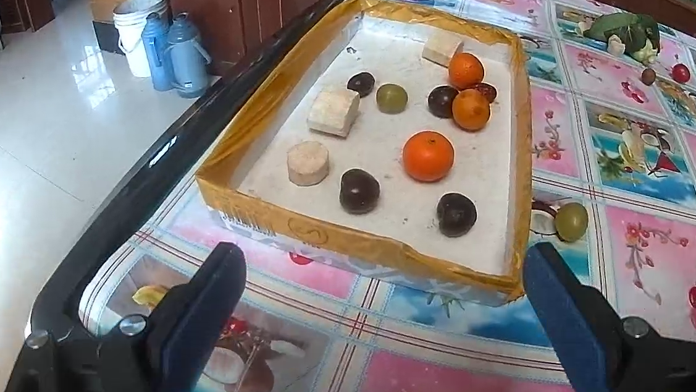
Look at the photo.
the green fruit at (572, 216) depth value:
22 centimeters
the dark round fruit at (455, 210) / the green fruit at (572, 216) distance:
8 centimeters
